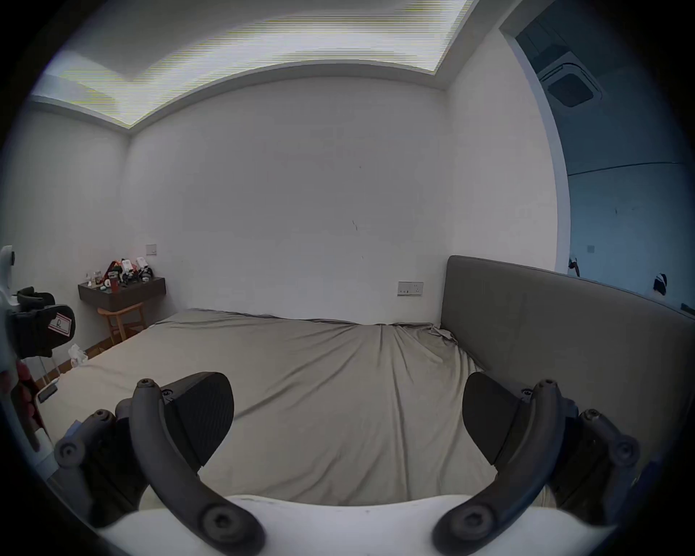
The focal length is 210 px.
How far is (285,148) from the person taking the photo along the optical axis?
1174mm

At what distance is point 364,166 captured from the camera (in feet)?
3.948

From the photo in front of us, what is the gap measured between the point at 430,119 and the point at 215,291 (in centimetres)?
203.8

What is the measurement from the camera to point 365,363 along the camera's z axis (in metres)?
0.893

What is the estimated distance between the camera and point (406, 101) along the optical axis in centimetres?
110.5

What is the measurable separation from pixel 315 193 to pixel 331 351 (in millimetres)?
952

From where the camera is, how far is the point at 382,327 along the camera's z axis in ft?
4.323

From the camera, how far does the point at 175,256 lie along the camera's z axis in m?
1.286

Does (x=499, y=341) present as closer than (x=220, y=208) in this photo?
Yes

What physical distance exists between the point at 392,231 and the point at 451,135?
90.7 centimetres

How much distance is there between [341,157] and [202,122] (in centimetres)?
128.3

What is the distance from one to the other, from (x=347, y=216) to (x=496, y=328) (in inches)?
40.85

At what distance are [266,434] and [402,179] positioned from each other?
57.61 inches

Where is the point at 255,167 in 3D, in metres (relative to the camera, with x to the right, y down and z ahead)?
(-0.634, -0.767, 1.192)

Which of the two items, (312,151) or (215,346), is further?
(312,151)

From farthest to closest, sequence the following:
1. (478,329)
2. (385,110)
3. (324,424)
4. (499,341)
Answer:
1. (385,110)
2. (478,329)
3. (499,341)
4. (324,424)

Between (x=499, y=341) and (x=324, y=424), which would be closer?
(x=324, y=424)

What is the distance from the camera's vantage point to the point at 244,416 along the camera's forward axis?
504mm

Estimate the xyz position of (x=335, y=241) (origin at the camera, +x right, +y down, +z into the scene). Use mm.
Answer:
(-77, -231, 1288)

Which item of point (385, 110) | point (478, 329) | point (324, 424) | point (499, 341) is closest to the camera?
point (324, 424)

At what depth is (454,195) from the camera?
1.230m

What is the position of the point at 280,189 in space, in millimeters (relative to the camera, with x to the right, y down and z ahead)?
(-438, -581, 1225)

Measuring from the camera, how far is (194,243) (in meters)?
1.274
